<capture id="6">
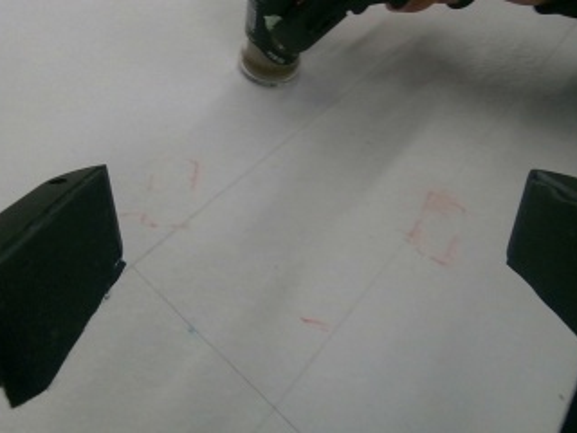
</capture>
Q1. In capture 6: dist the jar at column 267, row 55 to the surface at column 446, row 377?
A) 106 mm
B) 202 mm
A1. B

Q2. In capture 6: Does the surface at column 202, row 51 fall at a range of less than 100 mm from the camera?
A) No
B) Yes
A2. A

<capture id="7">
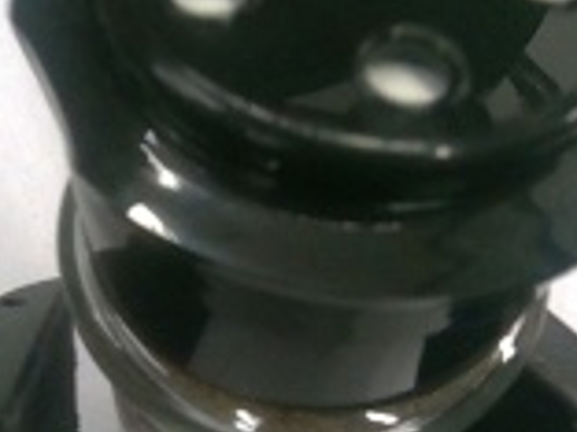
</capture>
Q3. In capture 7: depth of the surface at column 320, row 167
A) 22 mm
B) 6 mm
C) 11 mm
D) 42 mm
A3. D

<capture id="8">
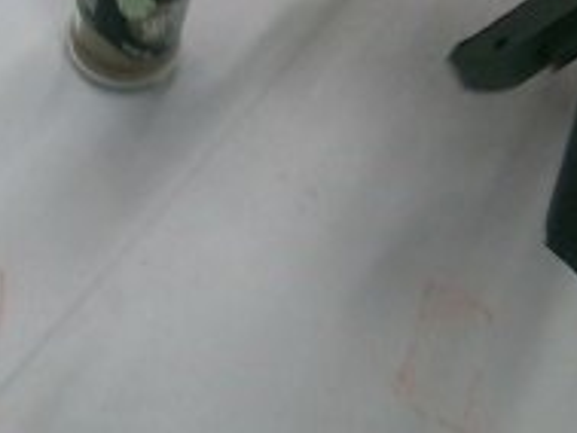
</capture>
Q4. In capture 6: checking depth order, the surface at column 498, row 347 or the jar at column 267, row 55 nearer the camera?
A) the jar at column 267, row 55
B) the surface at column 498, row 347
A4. B

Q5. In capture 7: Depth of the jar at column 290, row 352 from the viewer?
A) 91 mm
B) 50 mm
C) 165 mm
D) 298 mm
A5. B

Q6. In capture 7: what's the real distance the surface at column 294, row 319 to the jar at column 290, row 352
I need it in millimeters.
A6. 4 mm

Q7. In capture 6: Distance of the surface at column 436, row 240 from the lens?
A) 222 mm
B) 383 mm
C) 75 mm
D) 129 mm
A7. A

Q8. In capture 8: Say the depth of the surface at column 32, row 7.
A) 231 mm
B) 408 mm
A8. A

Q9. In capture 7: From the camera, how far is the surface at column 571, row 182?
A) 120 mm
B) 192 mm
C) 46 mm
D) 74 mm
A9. C

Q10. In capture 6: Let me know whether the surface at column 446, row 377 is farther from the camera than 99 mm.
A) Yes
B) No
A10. A

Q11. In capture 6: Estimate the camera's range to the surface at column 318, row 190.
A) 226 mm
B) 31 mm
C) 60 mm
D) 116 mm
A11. A

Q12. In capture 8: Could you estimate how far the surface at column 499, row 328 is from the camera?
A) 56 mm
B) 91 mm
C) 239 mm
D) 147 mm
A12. C

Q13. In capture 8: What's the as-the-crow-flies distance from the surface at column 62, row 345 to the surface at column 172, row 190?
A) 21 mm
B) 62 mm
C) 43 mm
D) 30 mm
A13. B

